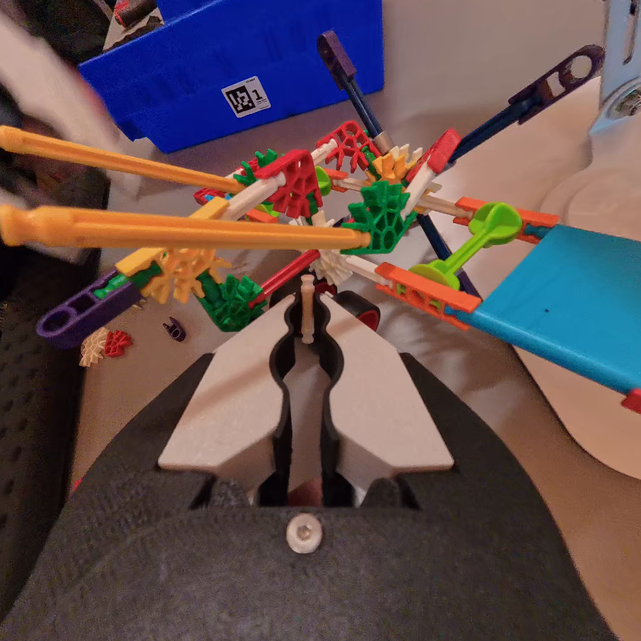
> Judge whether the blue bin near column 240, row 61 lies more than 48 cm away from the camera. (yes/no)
No
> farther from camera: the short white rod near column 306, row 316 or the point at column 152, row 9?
The point at column 152, row 9
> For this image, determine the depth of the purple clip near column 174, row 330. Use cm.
24.1 cm
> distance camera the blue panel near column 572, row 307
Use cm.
8.5 cm
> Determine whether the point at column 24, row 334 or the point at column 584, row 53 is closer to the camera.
The point at column 584, row 53
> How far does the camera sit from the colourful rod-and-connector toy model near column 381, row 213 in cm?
10.6 cm
